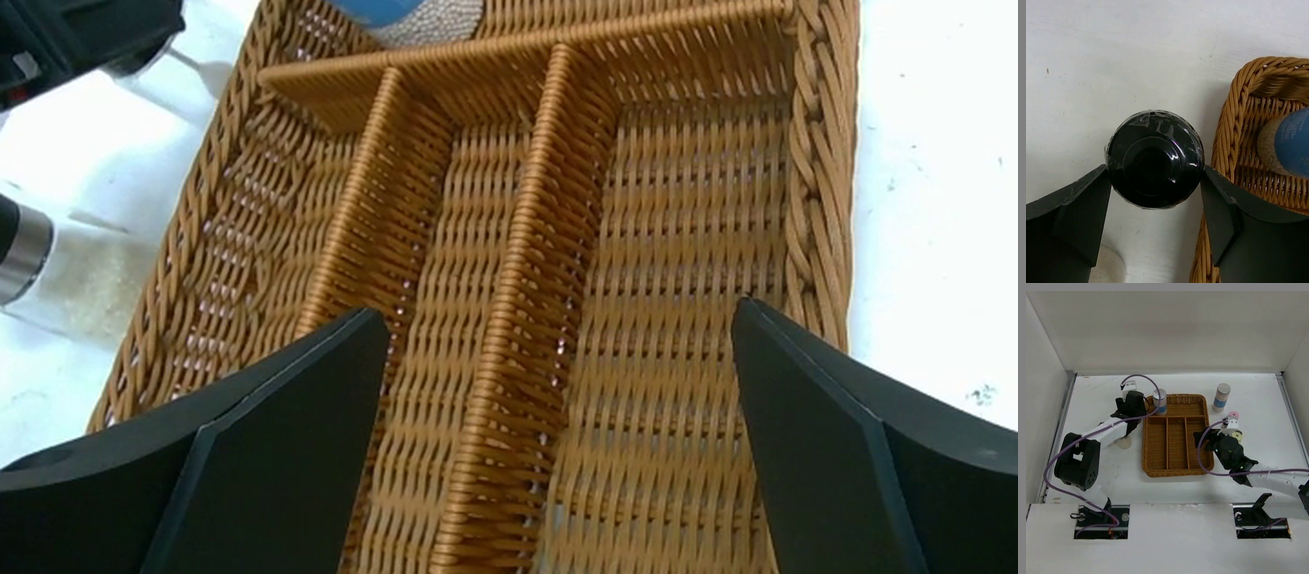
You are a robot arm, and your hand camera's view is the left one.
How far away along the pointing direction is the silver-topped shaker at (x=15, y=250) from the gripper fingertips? about 126 mm
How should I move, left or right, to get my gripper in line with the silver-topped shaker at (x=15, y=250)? left
